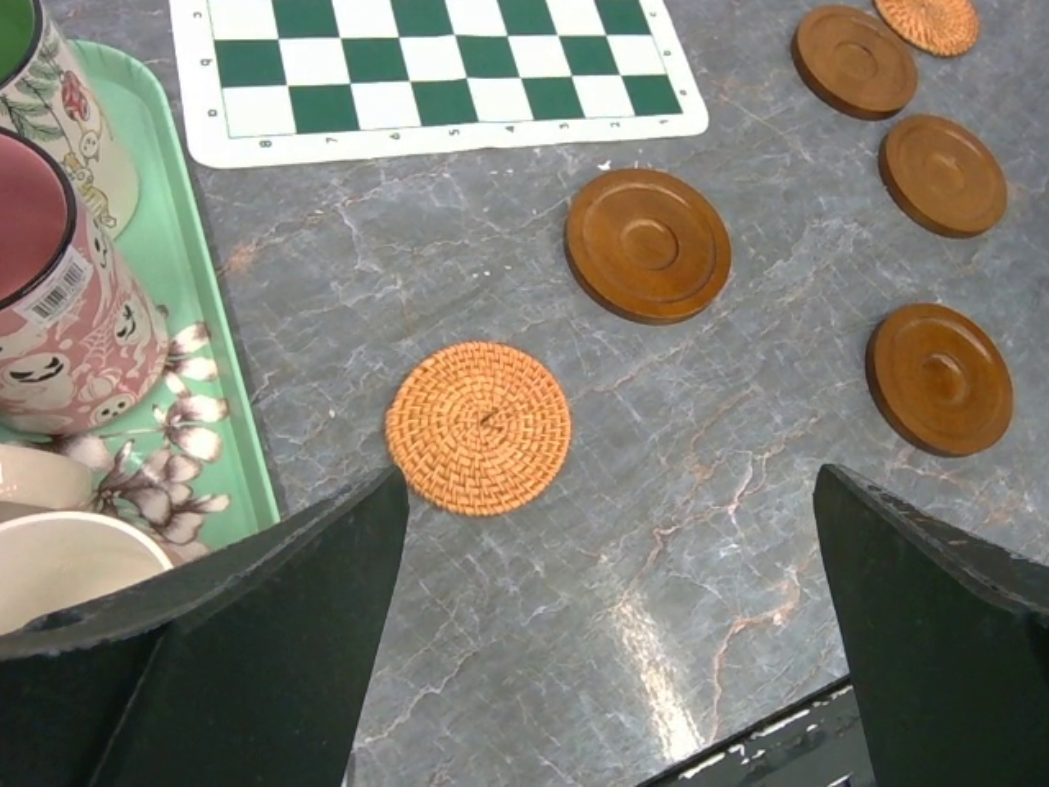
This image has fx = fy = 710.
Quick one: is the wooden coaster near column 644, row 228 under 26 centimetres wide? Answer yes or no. yes
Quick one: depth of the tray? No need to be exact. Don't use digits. thirty-four centimetres
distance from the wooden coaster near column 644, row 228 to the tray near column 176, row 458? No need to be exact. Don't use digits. twenty-nine centimetres
